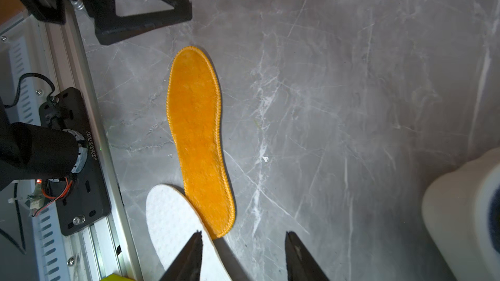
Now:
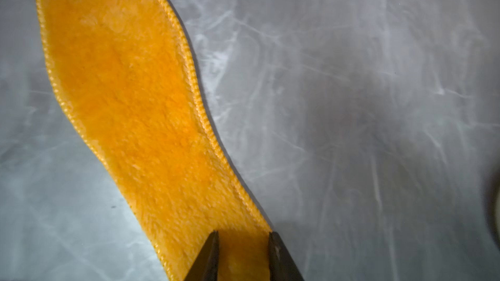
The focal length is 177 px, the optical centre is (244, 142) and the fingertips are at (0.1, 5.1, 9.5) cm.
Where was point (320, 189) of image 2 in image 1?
[312, 170]
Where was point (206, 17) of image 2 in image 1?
[264, 79]
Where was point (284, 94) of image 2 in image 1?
[298, 120]
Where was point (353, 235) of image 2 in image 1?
[328, 198]
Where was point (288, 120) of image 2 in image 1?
[299, 133]
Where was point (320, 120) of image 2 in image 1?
[317, 135]
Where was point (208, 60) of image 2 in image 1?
[262, 100]
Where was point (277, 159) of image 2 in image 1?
[290, 152]
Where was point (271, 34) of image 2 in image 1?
[296, 89]
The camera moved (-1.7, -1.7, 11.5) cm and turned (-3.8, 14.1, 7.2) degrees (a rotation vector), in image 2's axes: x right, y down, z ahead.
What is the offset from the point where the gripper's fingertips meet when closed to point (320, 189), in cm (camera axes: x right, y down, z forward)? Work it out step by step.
Same point in image 1: (312, 170)
Lens distortion: small
With the camera's turn undone = (312, 170) rotated by (3.8, -14.1, -7.2) degrees = (267, 151)
Parallax in x = 267 - 320 = -53 px
Pixels from centre = 267 - 244 = 23 px
Depth = (focal length · move right - pixels from centre · move ahead) / parallax = (177 · (-1.7) - 23 · 11.5) / (-53) = (-300.9 - 264.5) / (-53) = -565.4 / (-53) = 10.7 cm
Right of the camera = (x - centre x) · depth / focal length = (320 - 244) · 10.7 / 177 = 4.6 cm
Down from the camera = (y - centre y) · depth / focal length = (189 - 142) · 10.7 / 177 = 2.8 cm
From the fingertips = (right, down, depth) - fingertips = (4.6, 2.8, 10.7) - (0.1, 5.1, 9.5) = (4.5, -2.3, 1.2) cm
Between the fingers? no
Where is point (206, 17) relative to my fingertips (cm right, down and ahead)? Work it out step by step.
Same point in image 1: (264, 79)
Lens distortion: small
With the camera's turn undone = (264, 79) rotated by (3.8, -14.1, -7.2) degrees = (211, 66)
Parallax in y = 66 - 17 = 49 px
Pixels from centre = 66 - 142 = -76 px
Depth = (focal length · move down - pixels from centre · move ahead) / parallax = (177 · (-1.7) - (-76) · 11.5) / 49 = (-300.9 - (-874)) / 49 = 573.1 / 49 = 11.7 cm
Right of the camera ≈ -2.5 cm
Down from the camera ≈ -7.7 cm
From the fingertips = (right, down, depth) - fingertips = (-2.5, -7.7, 11.7) - (0.1, 5.1, 9.5) = (-2.6, -12.8, 2.2) cm
Between the fingers? no
